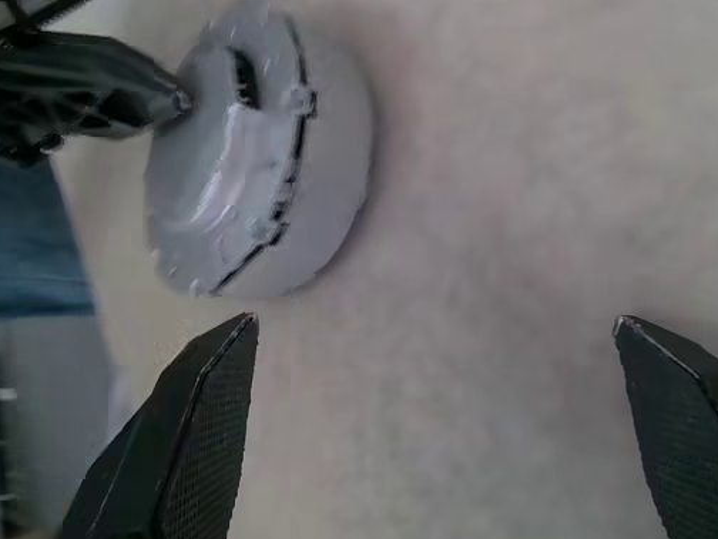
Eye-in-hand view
**Question:** Of the surface at column 715, row 188 and the motor housing at column 331, row 187, which is a longer way from the camera?
**Answer:** the motor housing at column 331, row 187

**Question:** Find out if the surface at column 688, row 496 is farther than 0.1 m from the camera
Yes or no?
**Answer:** no

**Question:** What's the camera depth reading for the surface at column 627, row 104 in m? No need to be exact.
**Answer:** 0.11 m

**Question:** Determine whether the surface at column 222, row 358 is located at a distance greater than 0.053 m from the camera. Yes or no?
**Answer:** yes

**Question:** what depth is the surface at column 193, row 375 at
Report lengths in m. No need to be exact.
**Answer:** 0.08 m

**Question:** Give the depth of the surface at column 536, row 238 relative to the camera. Report lengths in m. No need to be exact.
**Answer:** 0.12 m

**Question:** Compute the depth of the surface at column 96, row 121 in camera coordinates. Report lengths in m. No need to be exact.
**Answer:** 0.18 m

